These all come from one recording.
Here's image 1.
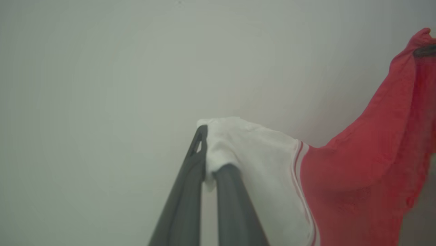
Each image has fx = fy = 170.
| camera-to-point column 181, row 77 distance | 33.8 cm |
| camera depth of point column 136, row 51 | 31.3 cm |
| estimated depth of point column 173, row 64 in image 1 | 33.0 cm |
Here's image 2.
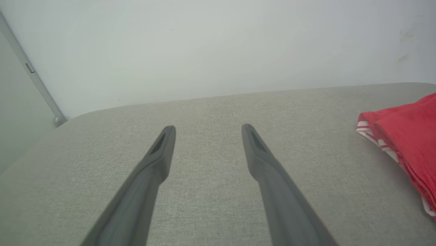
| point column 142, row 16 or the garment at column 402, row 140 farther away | point column 142, row 16 |
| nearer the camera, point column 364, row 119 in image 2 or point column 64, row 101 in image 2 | point column 364, row 119 in image 2 |
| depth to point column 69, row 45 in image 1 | 28.5 cm |
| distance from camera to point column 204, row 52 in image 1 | 34.1 cm |
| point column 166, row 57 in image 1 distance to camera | 32.5 cm |
